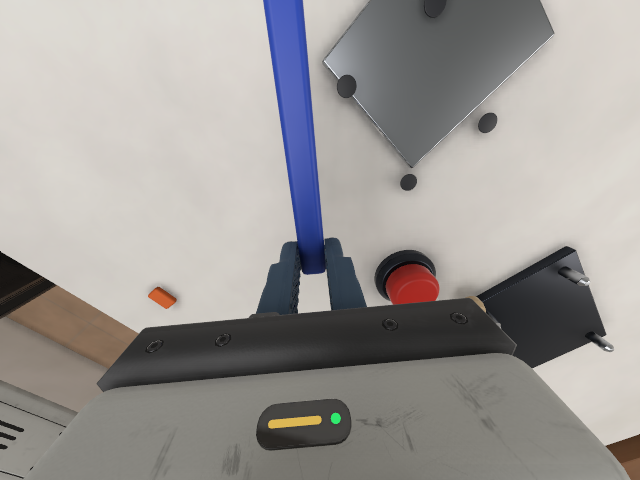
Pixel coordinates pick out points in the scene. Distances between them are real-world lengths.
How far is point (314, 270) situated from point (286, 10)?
137mm

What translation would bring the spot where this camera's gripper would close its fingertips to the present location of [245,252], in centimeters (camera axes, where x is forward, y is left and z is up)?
(9.3, 7.9, -0.6)

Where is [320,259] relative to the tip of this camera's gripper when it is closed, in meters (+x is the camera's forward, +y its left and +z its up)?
(-0.008, -0.006, -0.005)

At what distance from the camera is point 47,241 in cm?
24.3

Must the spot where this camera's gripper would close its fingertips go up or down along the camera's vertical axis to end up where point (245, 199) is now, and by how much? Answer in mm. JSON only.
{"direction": "up", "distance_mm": 50}

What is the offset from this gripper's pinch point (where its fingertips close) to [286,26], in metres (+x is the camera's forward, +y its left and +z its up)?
(-0.060, 0.010, 0.106)

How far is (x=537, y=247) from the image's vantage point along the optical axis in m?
0.268

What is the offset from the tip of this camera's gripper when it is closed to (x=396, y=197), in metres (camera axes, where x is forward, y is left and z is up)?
(0.072, -0.085, 0.053)

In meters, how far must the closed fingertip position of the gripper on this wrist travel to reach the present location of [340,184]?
0.095

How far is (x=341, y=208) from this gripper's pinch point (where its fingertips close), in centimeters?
9.1

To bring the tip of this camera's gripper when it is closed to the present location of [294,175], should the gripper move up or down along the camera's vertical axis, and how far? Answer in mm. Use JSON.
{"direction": "up", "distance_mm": 46}

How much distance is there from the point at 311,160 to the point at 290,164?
0.012m

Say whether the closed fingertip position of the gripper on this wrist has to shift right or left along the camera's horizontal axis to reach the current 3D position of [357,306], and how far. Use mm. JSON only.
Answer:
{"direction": "right", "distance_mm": 21}

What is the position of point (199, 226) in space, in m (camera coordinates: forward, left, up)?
(0.242, 0.128, 0.014)

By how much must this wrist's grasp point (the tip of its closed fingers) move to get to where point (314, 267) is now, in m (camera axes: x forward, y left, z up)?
(-0.005, -0.002, -0.011)

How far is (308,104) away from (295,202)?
0.052m

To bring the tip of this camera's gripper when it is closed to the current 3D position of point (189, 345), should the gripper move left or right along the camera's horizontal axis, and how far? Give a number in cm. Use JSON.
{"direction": "left", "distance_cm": 3.3}

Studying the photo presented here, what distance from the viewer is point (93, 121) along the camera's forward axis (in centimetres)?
19.7

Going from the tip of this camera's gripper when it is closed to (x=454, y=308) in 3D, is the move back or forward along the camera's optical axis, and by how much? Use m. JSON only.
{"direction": "back", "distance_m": 0.092}

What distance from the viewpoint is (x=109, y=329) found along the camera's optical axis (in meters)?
1.259
